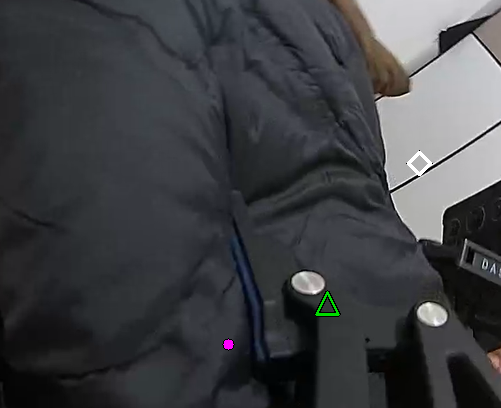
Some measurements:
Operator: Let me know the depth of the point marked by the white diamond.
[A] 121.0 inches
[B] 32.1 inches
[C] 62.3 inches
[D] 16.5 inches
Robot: C
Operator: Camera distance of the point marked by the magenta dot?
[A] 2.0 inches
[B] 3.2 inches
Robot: B
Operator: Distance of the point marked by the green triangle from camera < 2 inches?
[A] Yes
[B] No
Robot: B
